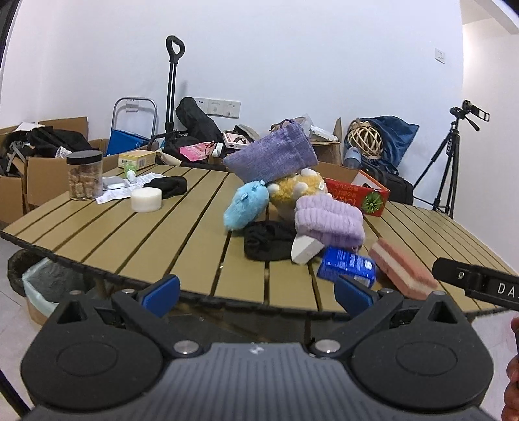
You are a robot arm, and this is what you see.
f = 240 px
To push the blue packet at x=347, y=264 off the nearer of the photo's left and right edges, which side of it do I poke, left or right?
=> left
Pushing the pink sponge in a straight line until it touches the jar: which way does the pink sponge travel in the camera's view, left or right?
=> left
Would light from a torch held at the purple pouch have to travel right or left across the picture to reach the jar?
=> left
If the pink sponge were moved to exactly where the white puck is, would it look smaller in the photo?
=> yes
To slide the purple pouch until it touches the pink sponge, which way, left or right, must the purple pouch be pushed as seen in the image?
=> right
Would the white puck survive a crop that discards the left half of the image?
=> no
